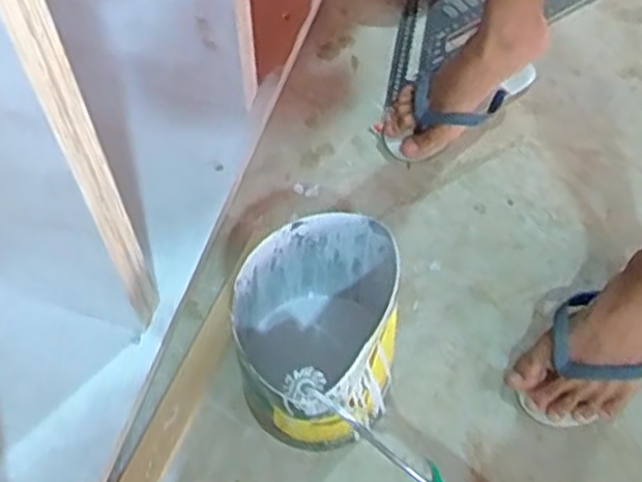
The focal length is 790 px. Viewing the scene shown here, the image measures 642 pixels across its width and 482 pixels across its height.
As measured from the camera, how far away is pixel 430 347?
3.015 ft

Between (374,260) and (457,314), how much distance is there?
0.220 meters

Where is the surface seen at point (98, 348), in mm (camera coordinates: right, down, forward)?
(-231, 112, 819)

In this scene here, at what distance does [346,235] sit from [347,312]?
12.3cm

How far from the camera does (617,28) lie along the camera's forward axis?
119.1cm

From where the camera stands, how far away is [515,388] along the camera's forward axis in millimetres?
903

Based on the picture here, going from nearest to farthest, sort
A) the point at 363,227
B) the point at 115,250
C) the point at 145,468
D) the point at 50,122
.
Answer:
the point at 50,122, the point at 115,250, the point at 363,227, the point at 145,468

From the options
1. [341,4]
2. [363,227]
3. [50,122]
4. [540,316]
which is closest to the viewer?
[50,122]

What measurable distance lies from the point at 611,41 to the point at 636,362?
516mm

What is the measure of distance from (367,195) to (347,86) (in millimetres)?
186

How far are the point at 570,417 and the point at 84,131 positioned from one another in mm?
613

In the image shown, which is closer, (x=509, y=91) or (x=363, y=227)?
(x=363, y=227)

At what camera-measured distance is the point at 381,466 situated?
865 millimetres

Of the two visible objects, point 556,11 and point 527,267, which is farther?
point 556,11

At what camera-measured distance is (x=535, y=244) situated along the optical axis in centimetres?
101.5

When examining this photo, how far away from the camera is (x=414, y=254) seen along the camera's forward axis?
3.272ft

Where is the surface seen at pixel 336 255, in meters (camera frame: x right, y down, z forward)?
(0.016, 0.015, 0.827)

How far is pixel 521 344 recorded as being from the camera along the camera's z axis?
3.040 ft

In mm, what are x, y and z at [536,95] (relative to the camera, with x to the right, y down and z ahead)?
(314, -211, 1148)

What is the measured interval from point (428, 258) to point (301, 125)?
257mm

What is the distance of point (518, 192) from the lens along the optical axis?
1022mm

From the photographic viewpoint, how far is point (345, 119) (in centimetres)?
108.4
